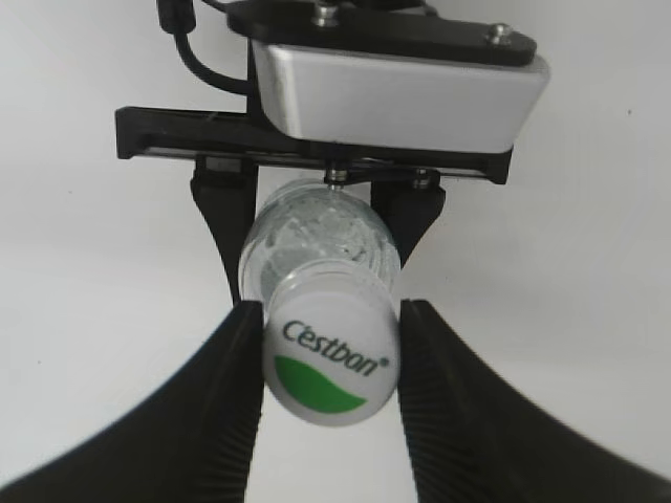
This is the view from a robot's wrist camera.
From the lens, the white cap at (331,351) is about 11 centimetres away.
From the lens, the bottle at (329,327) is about 11 centimetres away.
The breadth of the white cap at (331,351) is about 3 centimetres.
